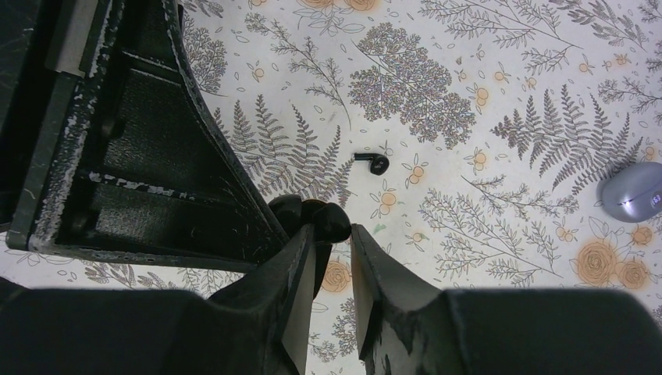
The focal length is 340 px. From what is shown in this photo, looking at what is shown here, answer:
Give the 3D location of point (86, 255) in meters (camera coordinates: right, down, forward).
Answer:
(-0.071, 0.018, 0.095)

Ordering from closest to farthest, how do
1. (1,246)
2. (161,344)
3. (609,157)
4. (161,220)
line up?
(161,344)
(161,220)
(1,246)
(609,157)

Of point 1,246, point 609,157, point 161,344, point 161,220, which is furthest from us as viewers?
point 609,157

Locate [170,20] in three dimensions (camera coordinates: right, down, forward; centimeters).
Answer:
(-5.0, -5.2, 10.1)

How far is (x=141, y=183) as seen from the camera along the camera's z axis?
105 mm

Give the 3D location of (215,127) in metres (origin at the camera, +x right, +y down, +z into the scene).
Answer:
(-0.041, -0.022, 0.116)

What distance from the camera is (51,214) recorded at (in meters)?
0.089

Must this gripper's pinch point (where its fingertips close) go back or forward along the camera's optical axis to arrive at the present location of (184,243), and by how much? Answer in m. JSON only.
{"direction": "back", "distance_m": 0.030}

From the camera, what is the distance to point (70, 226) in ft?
0.315

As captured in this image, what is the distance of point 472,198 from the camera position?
30.8 cm

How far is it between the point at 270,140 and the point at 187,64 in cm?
18.3

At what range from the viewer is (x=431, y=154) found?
305 millimetres

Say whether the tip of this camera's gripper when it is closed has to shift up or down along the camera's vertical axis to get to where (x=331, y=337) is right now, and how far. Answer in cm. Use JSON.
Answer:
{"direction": "down", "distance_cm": 10.8}

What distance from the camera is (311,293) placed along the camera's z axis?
0.128m

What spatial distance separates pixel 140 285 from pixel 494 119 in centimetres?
34.2

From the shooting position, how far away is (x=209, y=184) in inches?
4.75

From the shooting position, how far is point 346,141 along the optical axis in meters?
0.296

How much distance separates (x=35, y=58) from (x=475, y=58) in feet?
1.048

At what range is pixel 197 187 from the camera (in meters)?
0.119

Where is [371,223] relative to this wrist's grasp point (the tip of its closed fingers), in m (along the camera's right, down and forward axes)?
(0.033, 0.010, 0.148)

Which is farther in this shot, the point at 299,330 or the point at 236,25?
the point at 236,25

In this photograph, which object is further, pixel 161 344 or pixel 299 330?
pixel 299 330

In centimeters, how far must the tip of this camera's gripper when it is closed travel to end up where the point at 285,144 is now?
15.8

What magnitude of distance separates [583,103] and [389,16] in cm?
20.6

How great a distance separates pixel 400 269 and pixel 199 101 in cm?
8.3

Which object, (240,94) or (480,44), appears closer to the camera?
(240,94)

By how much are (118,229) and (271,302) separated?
71mm
